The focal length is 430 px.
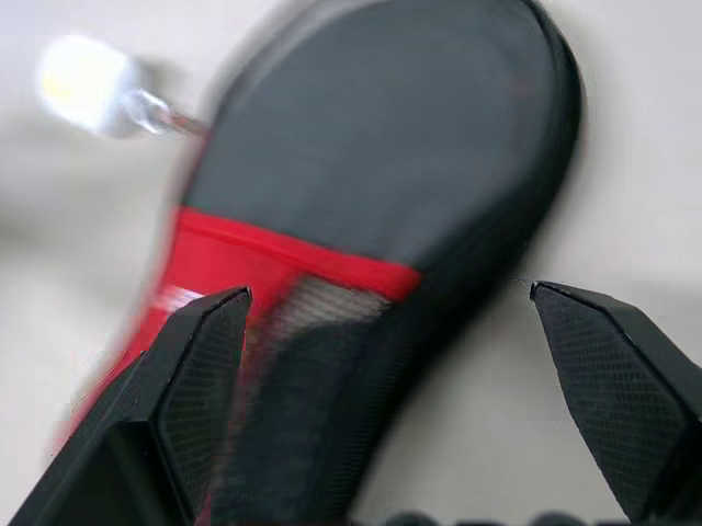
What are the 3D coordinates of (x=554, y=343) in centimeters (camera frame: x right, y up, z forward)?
(4.6, -1.8, 9.6)

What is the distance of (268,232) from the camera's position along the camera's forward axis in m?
0.15

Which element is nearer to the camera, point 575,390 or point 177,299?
point 575,390

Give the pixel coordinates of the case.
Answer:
(362, 197)

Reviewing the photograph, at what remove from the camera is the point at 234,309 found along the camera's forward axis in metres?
0.09

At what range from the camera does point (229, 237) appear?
0.16 meters

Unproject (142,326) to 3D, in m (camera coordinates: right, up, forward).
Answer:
(-0.080, -0.024, 0.167)

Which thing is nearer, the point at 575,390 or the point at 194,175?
the point at 575,390

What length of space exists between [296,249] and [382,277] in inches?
1.26

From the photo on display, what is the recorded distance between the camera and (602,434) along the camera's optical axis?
0.249 feet

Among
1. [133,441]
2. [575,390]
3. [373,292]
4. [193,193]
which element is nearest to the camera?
[133,441]

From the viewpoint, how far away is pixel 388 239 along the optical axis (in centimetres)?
14.2

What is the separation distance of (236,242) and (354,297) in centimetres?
5.5

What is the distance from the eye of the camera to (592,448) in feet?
0.26

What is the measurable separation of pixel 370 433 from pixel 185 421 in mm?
67

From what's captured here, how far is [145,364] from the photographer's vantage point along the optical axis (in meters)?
0.07

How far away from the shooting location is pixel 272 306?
13.7 centimetres
